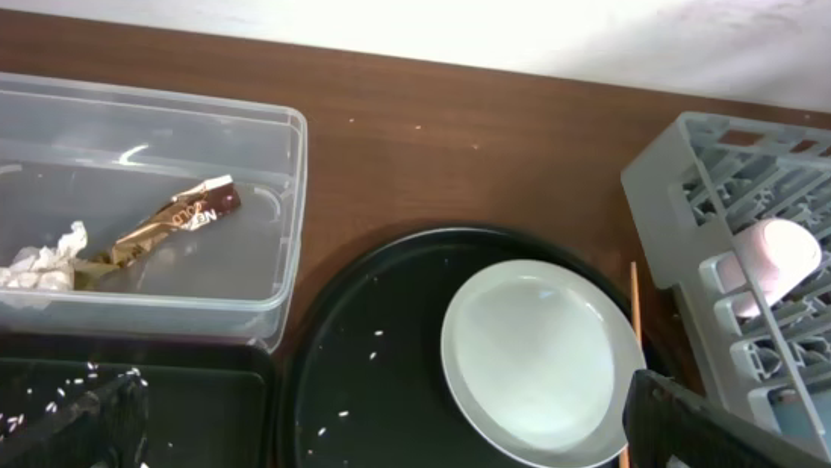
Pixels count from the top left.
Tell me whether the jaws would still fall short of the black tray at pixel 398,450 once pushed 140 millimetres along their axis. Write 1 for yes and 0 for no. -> 1
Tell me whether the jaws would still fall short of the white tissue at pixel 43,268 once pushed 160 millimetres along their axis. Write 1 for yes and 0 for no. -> 1
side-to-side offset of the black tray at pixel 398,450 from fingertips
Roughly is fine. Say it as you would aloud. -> right: six millimetres
